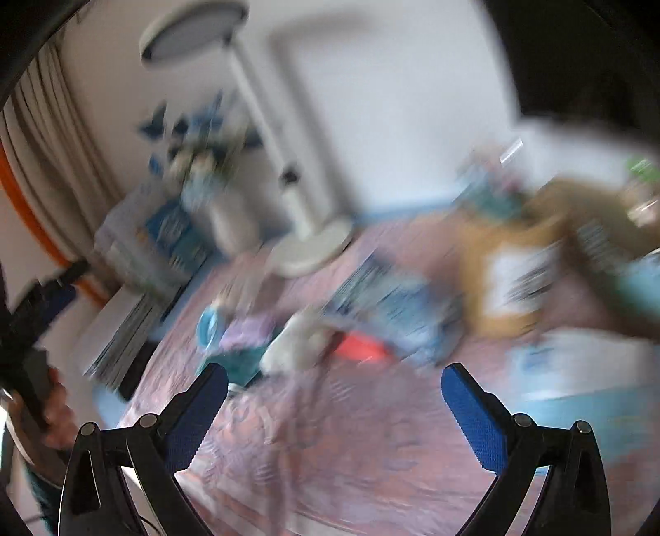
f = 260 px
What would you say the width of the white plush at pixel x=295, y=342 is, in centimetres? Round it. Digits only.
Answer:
8
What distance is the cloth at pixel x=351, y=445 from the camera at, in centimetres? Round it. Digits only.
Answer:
20
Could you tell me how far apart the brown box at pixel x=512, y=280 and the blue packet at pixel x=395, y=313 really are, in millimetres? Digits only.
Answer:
108
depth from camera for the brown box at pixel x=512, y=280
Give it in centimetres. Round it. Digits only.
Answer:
16
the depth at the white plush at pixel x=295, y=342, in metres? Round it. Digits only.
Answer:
0.26
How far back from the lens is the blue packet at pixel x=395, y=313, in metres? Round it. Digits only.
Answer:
0.23
